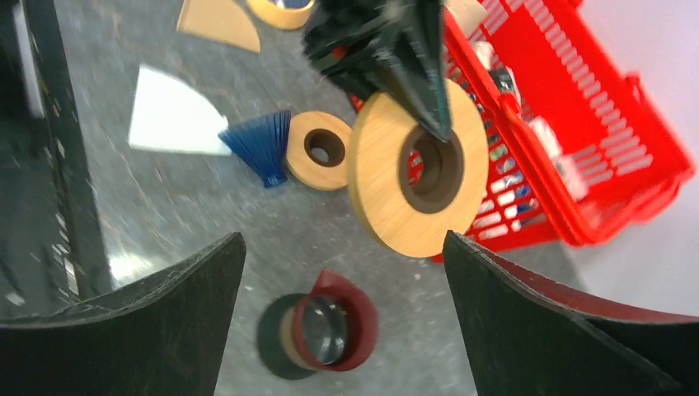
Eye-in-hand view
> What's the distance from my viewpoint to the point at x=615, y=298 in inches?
24.5
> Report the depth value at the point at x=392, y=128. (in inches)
8.4
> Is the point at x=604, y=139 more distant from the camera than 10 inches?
Yes.
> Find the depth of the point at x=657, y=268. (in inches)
22.2
